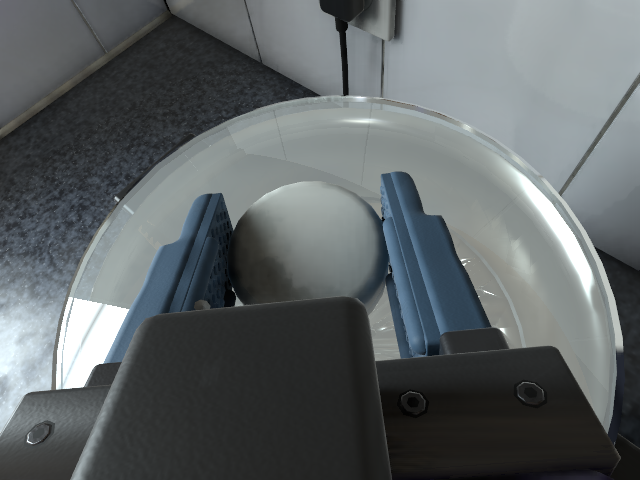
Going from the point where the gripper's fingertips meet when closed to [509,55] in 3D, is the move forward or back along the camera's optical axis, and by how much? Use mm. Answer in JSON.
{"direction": "forward", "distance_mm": 161}

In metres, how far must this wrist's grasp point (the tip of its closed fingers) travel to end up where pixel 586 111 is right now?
0.264

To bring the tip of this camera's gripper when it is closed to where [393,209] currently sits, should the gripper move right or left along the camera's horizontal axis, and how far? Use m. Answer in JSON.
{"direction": "right", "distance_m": 0.027}

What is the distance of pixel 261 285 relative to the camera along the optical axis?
0.137 metres

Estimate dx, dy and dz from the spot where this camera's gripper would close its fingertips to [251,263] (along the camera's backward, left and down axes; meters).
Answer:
(0.017, 0.017, 0.017)

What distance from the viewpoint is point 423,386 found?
0.224 ft

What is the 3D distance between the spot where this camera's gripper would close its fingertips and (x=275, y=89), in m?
0.437

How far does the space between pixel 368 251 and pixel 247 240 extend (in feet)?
0.135

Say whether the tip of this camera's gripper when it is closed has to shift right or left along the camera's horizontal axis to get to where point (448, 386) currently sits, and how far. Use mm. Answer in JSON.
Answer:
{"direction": "right", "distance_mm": 26}

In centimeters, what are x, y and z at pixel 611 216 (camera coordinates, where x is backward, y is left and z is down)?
(-36.3, -24.8, -2.0)

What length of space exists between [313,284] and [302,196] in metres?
0.034

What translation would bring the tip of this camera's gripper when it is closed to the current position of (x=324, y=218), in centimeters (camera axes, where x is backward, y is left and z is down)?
(1.2, -0.7, 0.2)

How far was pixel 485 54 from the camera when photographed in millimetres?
332

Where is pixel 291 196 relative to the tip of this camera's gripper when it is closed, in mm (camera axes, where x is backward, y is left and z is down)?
(6, 5, -6)

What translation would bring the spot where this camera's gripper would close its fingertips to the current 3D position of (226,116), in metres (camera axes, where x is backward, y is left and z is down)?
(-0.379, 0.113, -0.146)

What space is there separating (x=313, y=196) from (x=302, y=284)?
33 millimetres

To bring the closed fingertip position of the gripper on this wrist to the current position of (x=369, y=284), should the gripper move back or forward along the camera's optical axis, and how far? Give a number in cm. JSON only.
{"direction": "back", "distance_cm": 2.4}

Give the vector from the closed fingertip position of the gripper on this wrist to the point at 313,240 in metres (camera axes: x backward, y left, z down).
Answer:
(0.016, -0.003, 0.009)

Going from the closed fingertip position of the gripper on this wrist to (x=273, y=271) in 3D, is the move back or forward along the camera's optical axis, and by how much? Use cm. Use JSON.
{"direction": "back", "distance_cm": 1.9}

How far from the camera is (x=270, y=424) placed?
0.043 m
